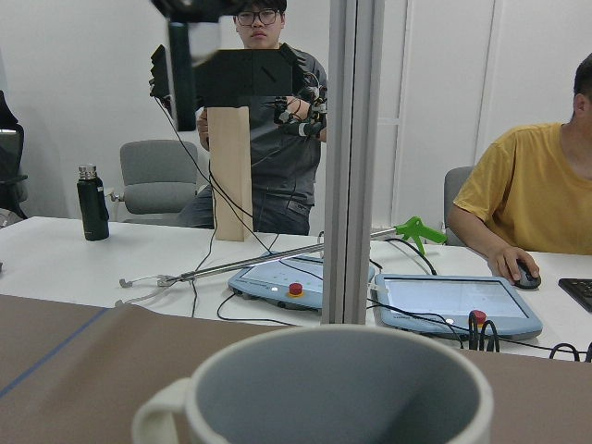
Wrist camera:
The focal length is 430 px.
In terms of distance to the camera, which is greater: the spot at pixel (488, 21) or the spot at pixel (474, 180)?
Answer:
the spot at pixel (488, 21)
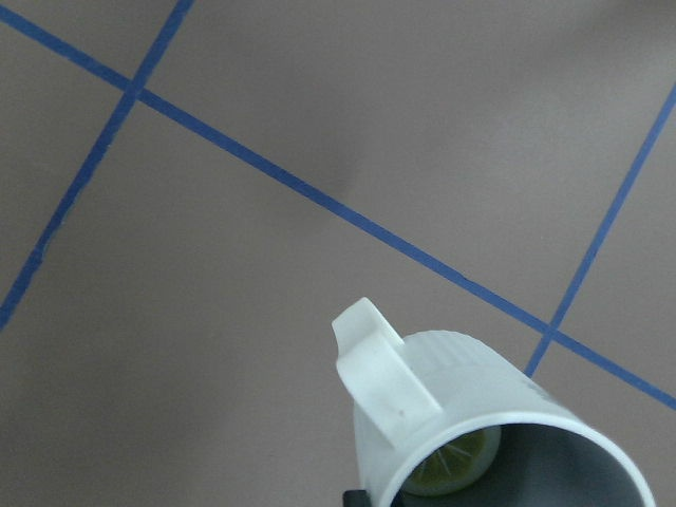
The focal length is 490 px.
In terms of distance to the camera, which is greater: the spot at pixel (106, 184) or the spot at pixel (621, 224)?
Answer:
the spot at pixel (621, 224)
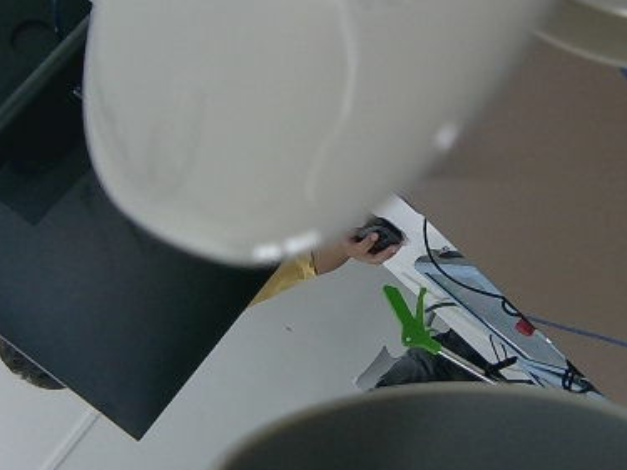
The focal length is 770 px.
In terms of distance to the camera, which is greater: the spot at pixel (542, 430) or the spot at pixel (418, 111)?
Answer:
the spot at pixel (542, 430)
